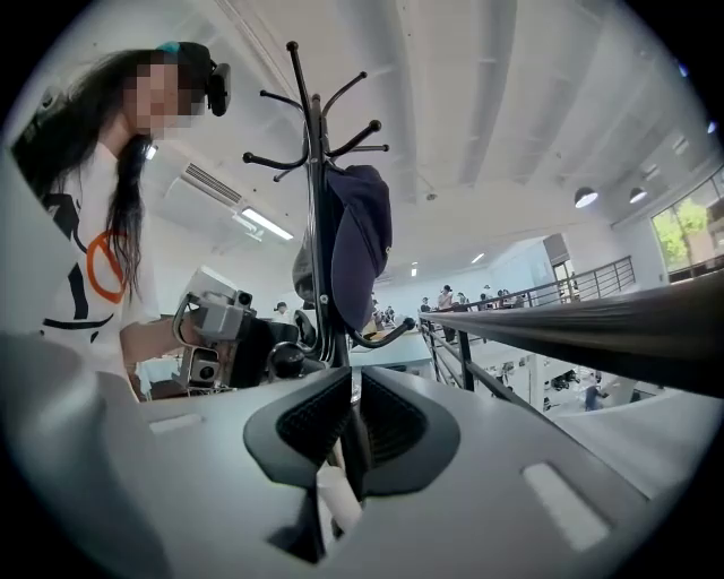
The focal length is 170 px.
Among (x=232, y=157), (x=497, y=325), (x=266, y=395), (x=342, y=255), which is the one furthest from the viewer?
(x=232, y=157)

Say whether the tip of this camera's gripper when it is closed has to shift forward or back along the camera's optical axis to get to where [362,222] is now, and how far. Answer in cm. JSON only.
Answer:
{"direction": "forward", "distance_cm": 7.6}

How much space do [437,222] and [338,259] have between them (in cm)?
458.3

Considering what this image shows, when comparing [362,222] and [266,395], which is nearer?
[266,395]

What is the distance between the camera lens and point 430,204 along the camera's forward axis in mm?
3658

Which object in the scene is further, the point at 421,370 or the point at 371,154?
the point at 371,154

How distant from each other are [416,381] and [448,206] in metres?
4.574

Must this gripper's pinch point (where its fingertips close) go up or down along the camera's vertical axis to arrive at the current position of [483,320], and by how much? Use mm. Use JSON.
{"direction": "down", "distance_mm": 41}

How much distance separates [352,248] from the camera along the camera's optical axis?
0.579 feet

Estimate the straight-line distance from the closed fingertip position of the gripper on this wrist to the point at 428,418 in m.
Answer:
0.066

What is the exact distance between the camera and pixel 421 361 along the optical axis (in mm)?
1009

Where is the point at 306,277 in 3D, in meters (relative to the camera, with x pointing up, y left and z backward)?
(0.014, 0.092, -0.284)

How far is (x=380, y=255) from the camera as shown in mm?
203

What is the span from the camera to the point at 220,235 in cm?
278.0

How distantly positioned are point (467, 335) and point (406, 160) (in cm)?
316.8

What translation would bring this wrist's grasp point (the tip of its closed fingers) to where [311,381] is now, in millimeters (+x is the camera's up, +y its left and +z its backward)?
(2, 19, 25)

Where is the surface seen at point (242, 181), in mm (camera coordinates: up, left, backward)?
(1748, 1960, -2258)

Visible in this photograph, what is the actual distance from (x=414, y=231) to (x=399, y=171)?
168.8 centimetres

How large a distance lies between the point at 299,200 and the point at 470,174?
369.7 cm

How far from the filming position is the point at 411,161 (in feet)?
8.629

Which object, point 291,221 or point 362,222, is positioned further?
point 291,221

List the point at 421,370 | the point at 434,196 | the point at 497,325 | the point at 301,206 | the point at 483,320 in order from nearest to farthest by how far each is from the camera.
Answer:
1. the point at 497,325
2. the point at 483,320
3. the point at 421,370
4. the point at 434,196
5. the point at 301,206

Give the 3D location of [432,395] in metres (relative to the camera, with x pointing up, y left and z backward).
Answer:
(-0.048, -0.032, -0.064)

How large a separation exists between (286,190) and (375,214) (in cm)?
334.3

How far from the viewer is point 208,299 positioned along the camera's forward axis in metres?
0.164

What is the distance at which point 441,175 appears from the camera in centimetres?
298.0

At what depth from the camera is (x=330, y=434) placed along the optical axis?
0.079 m
